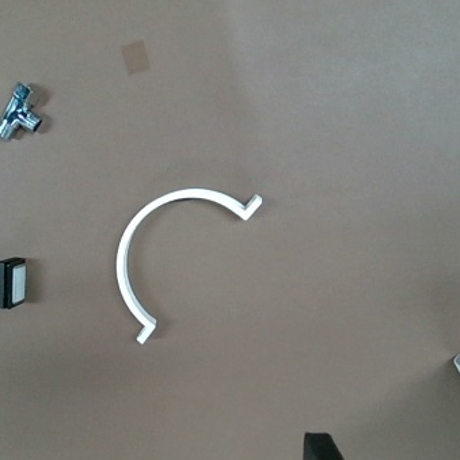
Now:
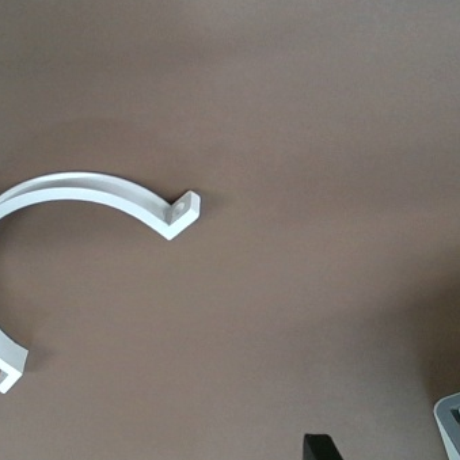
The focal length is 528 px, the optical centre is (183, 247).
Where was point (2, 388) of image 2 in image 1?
[141, 339]
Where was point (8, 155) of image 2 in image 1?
[152, 182]
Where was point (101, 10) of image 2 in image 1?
[202, 101]
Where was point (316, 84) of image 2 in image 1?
[319, 128]
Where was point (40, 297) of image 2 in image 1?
[166, 277]
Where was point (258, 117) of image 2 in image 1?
[289, 149]
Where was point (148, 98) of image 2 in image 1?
[228, 144]
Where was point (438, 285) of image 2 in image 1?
[428, 253]
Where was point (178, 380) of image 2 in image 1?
[259, 342]
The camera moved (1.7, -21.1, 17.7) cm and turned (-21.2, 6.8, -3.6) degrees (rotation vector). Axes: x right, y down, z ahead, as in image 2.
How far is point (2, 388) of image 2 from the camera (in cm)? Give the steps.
In image 1: (141, 339)
Lens distortion: small
Corrected for the turn = (141, 339) rotated by (21.2, -6.8, 3.6) degrees = (76, 136)
Disparity in y = 136 − 388 = -252 px
Pixels from centre = 136 − 247 = -111 px
Depth = (focal length × move down − pixels from centre × move ahead) / disparity = (528 × (-21.1) − (-111) × 17.7) / (-252) = (-11140.8 − (-1964.7)) / (-252) = -9176.1 / (-252) = 36.4 cm
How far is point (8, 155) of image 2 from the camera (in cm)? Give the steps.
In image 1: (152, 182)
Lens distortion: small
Corrected for the turn = (152, 182) rotated by (21.2, -6.8, 3.6) degrees = (91, -44)
Disparity in y = -44 − 155 = -199 px
Pixels from centre = -44 − 247 = -291 px
Depth = (focal length × move down − pixels from centre × move ahead) / disparity = (528 × (-21.1) − (-291) × 17.7) / (-199) = (-11140.8 − (-5150.7)) / (-199) = -5990.1 / (-199) = 30.1 cm
